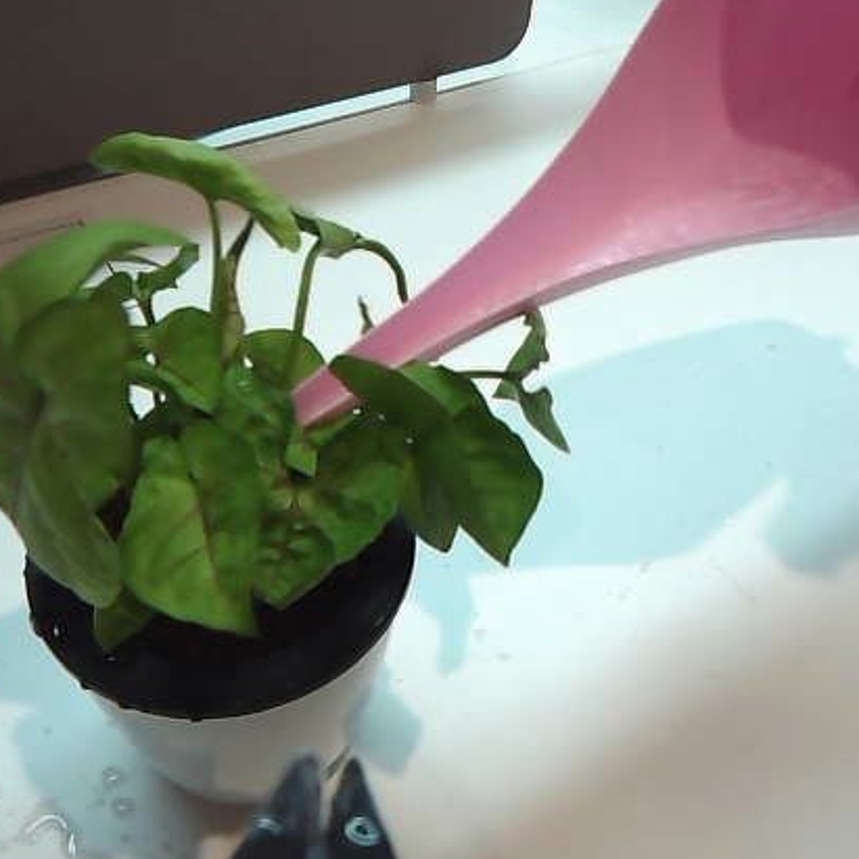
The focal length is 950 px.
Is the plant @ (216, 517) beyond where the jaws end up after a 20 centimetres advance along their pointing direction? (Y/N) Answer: N
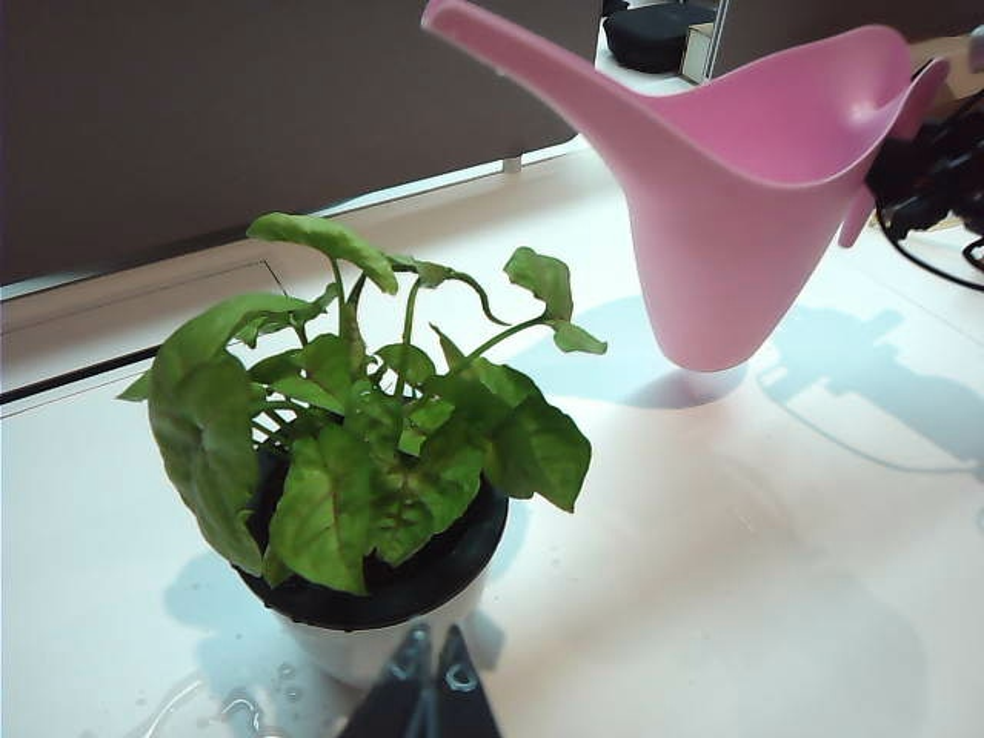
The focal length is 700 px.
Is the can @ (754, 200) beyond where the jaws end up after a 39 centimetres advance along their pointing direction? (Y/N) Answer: N
